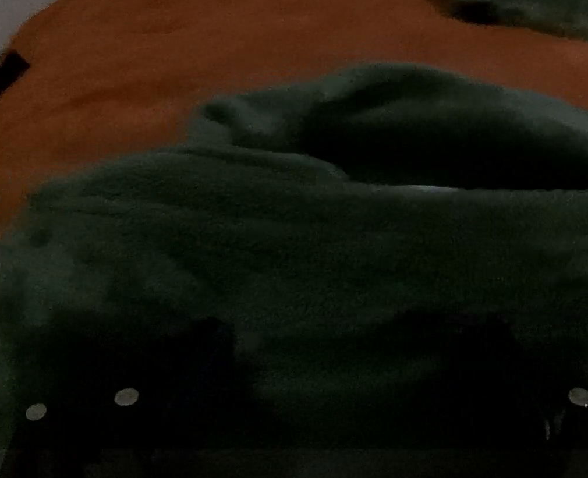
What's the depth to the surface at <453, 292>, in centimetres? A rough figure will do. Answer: 10 cm.
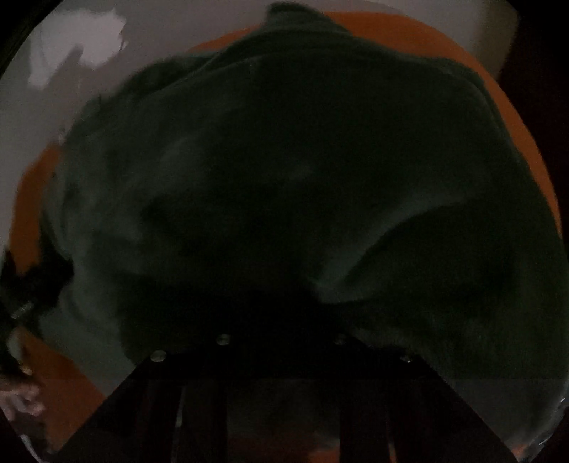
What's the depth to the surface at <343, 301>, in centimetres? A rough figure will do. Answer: 11 cm.
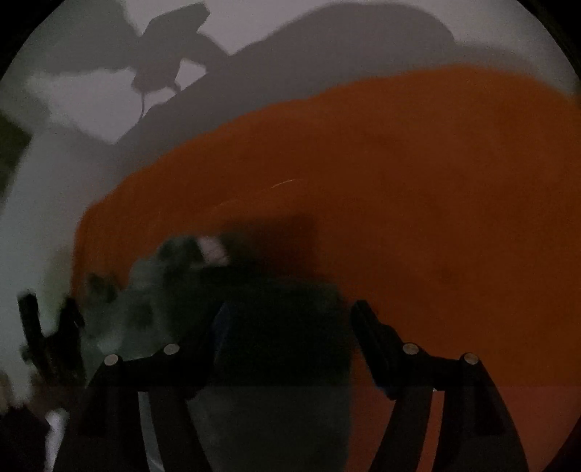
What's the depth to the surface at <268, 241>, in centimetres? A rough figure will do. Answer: 21 cm.
